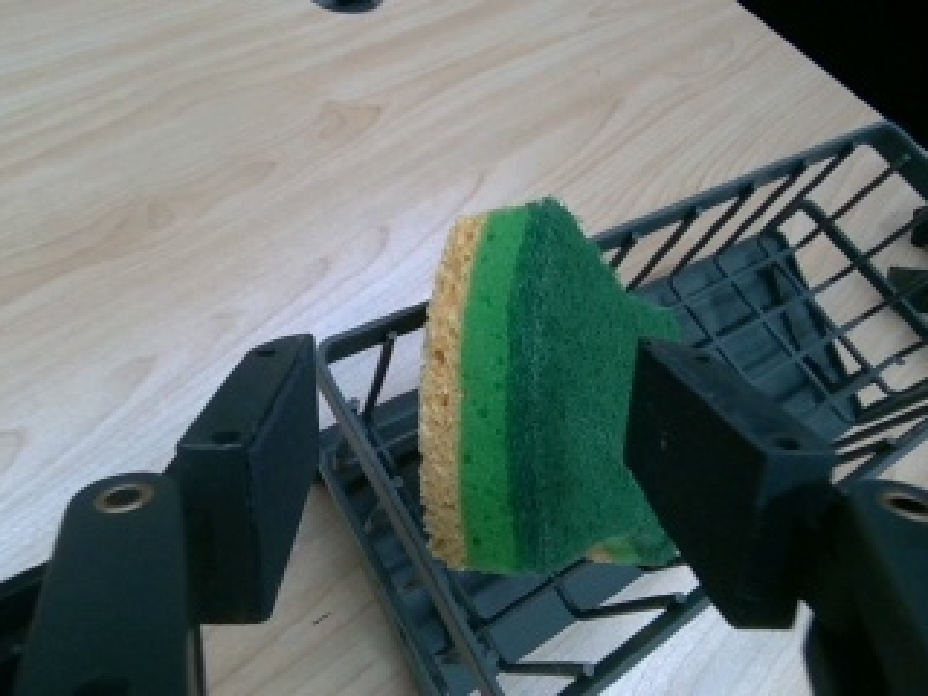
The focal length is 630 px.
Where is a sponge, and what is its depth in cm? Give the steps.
Location: (535, 503)
Edge pixels: (545, 573), (550, 202)
Apparent size = √((550 − 545)² + (573 − 202)²) = 371 px
Physical size ≈ 7.5 cm
Depth = focal length × physical size / apparent size = 630 × 7.5 / 371 = 12.7 cm
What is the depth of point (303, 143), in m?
0.306
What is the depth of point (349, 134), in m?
0.315
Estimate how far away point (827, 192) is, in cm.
36.4
